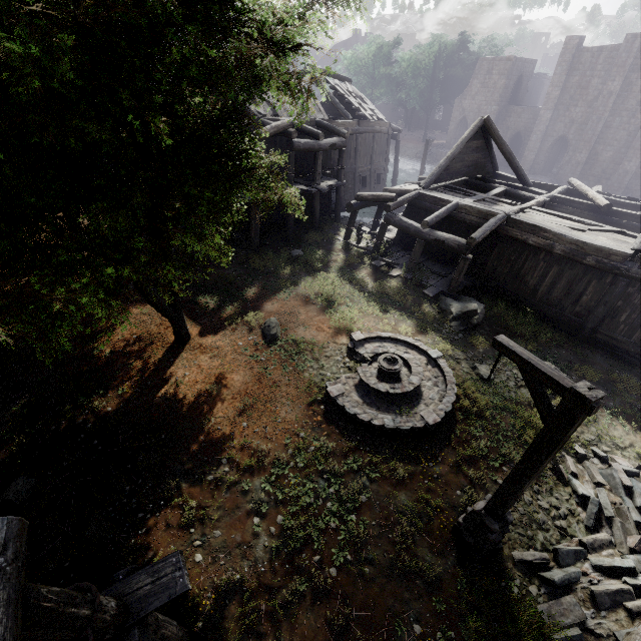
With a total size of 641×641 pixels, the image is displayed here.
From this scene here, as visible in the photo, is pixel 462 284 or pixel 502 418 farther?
pixel 462 284

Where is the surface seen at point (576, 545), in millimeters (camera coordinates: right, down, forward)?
(5636, 4952, 7059)

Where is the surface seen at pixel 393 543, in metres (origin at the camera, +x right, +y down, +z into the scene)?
(1.56, 4.79, 6.89)

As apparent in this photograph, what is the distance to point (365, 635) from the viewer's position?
18.8ft

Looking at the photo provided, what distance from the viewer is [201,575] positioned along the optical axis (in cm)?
617

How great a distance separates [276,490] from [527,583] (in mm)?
5484

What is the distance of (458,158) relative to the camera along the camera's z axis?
17.8m

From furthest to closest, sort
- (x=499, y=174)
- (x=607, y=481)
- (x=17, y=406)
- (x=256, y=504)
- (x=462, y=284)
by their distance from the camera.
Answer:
1. (x=499, y=174)
2. (x=462, y=284)
3. (x=17, y=406)
4. (x=607, y=481)
5. (x=256, y=504)

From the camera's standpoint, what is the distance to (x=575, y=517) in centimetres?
758

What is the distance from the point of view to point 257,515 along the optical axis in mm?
7125

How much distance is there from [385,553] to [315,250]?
14.1m

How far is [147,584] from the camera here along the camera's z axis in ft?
13.6

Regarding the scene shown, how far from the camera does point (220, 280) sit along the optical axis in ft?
48.1

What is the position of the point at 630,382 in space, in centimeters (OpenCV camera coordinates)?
(1073, 213, 1109)

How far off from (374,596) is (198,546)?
3614 millimetres

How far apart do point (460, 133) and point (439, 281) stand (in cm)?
3860

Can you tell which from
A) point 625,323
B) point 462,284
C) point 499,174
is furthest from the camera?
point 499,174

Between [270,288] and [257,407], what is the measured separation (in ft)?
21.0

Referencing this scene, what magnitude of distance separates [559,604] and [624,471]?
407cm

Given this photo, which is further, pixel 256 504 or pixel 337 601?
pixel 256 504

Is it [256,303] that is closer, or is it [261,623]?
[261,623]

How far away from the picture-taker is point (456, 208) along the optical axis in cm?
1523

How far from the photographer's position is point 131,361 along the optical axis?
34.2 ft
